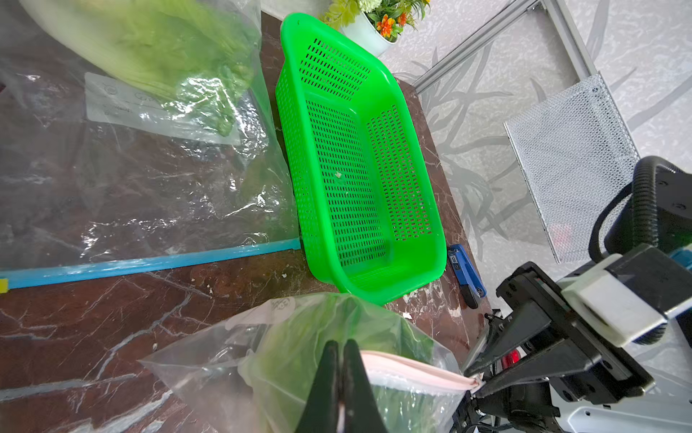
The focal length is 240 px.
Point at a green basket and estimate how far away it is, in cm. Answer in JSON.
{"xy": [368, 217], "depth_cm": 45.1}
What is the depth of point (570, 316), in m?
0.192
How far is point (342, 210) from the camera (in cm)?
40.8
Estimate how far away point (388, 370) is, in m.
0.109
